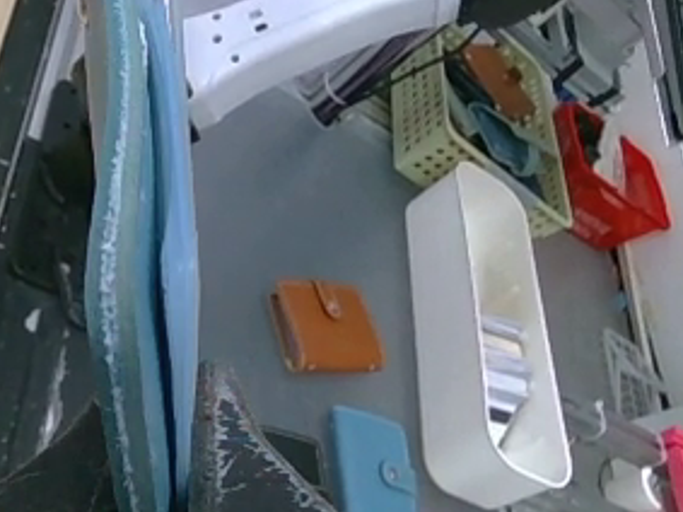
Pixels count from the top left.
- the spot at pixel <667, 117>-the spot at pixel <631, 172> closer to camera: The spot at pixel <667, 117>
- the spot at pixel <206, 423> range from camera: 11.1 centimeters
- the spot at pixel <652, 165> vs the spot at pixel <421, 510> farther: The spot at pixel <652, 165>
- depth excess of the spot at pixel <592, 194> over the spot at pixel <360, 329>: 234.2 centimeters
